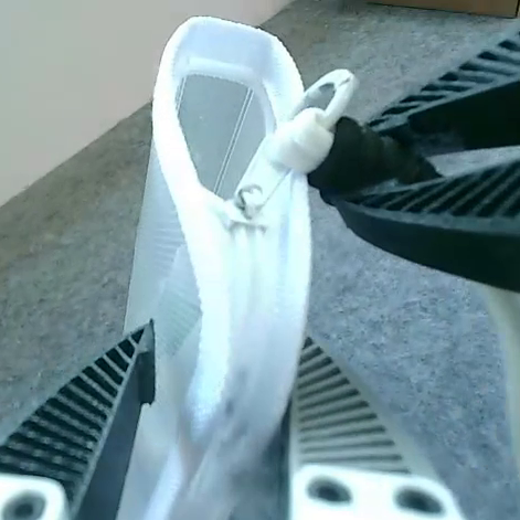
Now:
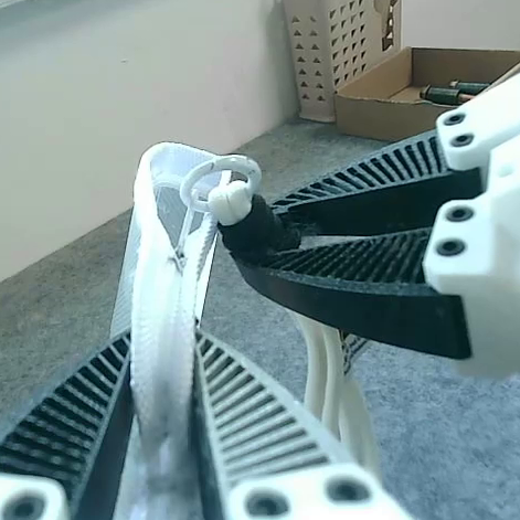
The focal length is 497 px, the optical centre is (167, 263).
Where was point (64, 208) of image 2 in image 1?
[65, 115]
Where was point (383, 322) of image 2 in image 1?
moved
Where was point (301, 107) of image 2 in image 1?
out of view
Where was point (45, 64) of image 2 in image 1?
out of view
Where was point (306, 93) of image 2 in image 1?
out of view
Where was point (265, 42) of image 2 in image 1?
out of view
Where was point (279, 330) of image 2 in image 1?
hidden
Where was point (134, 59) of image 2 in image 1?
out of view
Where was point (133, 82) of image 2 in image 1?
out of view
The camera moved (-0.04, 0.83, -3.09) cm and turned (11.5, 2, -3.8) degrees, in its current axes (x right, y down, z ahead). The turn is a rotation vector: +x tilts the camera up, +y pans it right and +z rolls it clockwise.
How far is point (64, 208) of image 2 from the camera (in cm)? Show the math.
In image 1: (65, 115)
Lens distortion: small
With the camera's turn undone = (65, 115) rotated by (-11.5, -2, 3.8) degrees = (58, 211)
Shift in x = 58 - 64 = -6 px, too small to triangulate
Depth ≈ 61.9 cm
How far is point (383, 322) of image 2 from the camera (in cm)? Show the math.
In image 1: it moved, so can't triangulate
Depth ≈ 12.4 cm
